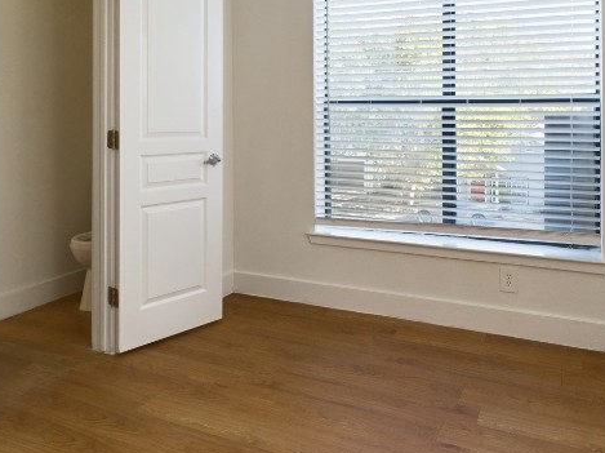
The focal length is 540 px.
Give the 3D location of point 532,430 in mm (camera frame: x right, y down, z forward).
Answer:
(906, 770, 2217)

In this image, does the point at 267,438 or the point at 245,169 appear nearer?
the point at 267,438

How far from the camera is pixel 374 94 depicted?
10.8ft

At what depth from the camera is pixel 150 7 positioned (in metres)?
2.76

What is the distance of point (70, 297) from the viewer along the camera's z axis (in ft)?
13.0

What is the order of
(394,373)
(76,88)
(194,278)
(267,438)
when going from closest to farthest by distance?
(267,438), (394,373), (194,278), (76,88)

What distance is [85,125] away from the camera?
3.96 metres

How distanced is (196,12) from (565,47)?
2.07 m

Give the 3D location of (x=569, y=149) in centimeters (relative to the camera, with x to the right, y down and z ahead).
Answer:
(145, -43, 280)

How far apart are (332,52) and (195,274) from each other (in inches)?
63.8

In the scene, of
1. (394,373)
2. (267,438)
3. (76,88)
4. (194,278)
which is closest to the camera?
(267,438)

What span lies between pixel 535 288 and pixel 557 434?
0.97 metres

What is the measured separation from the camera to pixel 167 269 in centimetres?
307

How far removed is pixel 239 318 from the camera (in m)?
3.47

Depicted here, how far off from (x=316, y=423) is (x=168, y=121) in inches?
67.0

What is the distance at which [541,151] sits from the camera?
9.42ft

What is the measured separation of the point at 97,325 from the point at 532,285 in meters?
2.34

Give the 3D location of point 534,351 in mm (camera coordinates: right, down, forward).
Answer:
(1228, 627, 2908)

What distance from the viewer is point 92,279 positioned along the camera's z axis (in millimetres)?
3186

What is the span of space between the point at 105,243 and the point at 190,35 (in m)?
1.22

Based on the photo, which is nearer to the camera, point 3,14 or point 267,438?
point 267,438

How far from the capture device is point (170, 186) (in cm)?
304
